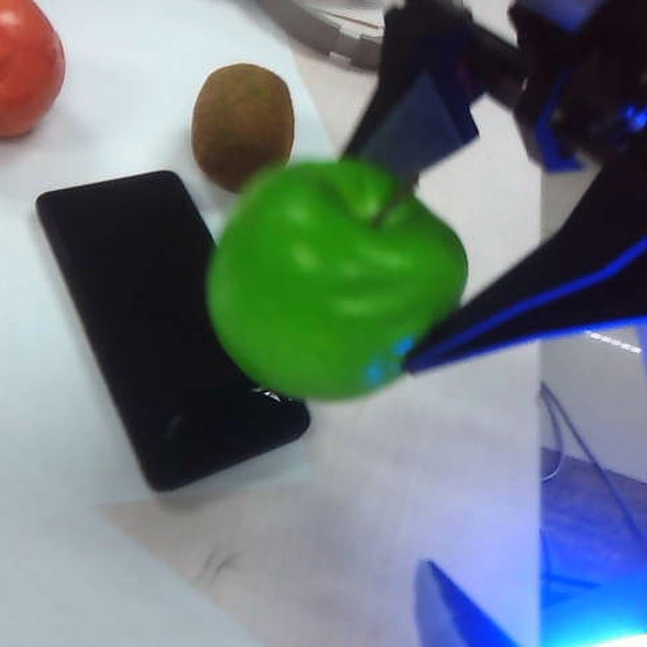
Q1. Nearer to camera: the kiwi, or the fruit at (335, 268)?
A1. fruit

Q2. How wide is the fruit at (335, 268), so I know how far to open the claw, in cm? Number only.
A2. 7.0

